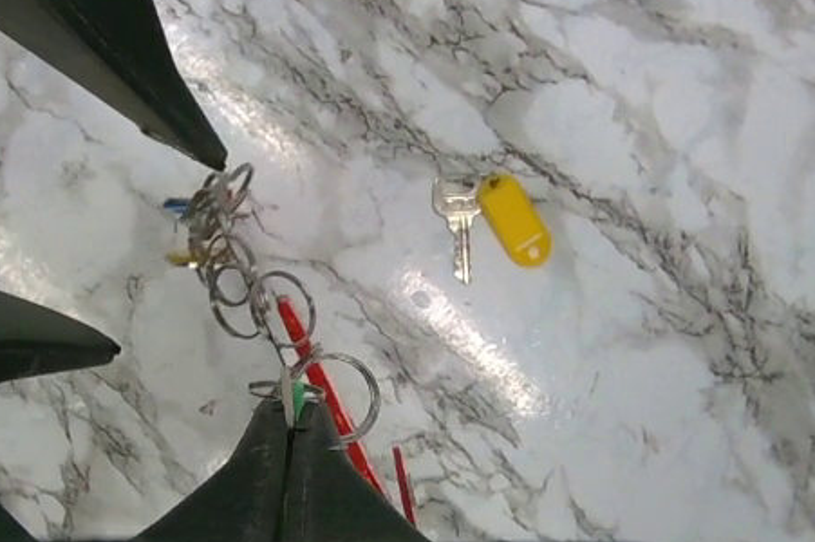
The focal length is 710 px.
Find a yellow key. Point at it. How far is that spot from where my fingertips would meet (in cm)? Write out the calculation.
Where the fingertips would meet: at (299, 417), depth ≈ 14.9 cm
Yellow key: at (506, 206), depth ≈ 34.1 cm
Ahead = object depth − fingertip depth = 34.1 − 14.9 = 19.2 cm
Right of the fingertips ≈ 9.2 cm
Down from the fingertips ≈ -7.6 cm
Straight-line distance = √(ahead² + right² + down²) = √(19.2² + 9.2² + (-7.6)²) = 22.6 cm
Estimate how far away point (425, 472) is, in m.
0.35
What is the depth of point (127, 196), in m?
0.34
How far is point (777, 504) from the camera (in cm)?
35.8
